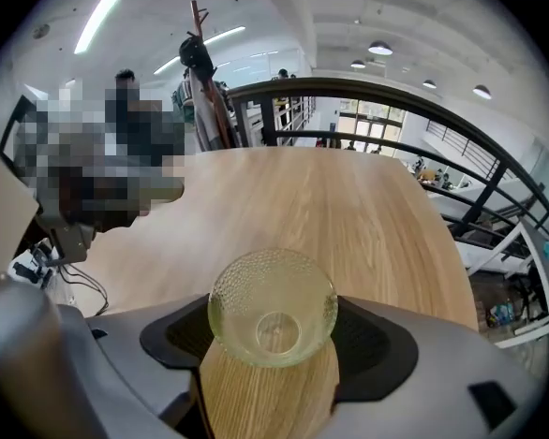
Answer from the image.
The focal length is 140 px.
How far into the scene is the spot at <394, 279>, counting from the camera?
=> Roughly 0.161 m.
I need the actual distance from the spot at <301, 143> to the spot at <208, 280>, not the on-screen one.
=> It comes to 2.368 m.
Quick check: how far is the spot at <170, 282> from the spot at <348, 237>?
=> Around 0.316 m, point to point.
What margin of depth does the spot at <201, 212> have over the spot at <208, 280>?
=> The spot at <201, 212> is farther by 0.115 m.
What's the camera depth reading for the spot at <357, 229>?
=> Its depth is about 0.230 m.
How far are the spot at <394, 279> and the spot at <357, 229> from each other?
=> About 0.104 m apart.
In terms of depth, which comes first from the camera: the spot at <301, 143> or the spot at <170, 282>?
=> It looks like the spot at <170, 282> is nearer.
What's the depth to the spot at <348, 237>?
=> Roughly 0.222 m.
